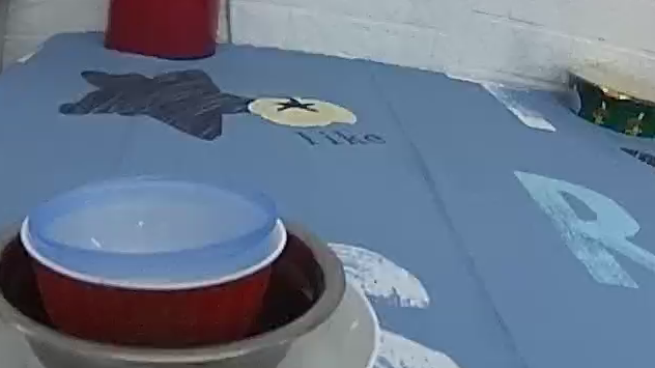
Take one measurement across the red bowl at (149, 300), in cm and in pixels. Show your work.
Real size ~ 8.5 cm
Opposite edges: (40, 306), (264, 307)
Apparent size = sqrt((264 - 40)**2 + (307 - 306)**2) = 224 px
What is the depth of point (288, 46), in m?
0.981
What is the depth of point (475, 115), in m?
0.830
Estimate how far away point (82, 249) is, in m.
0.275
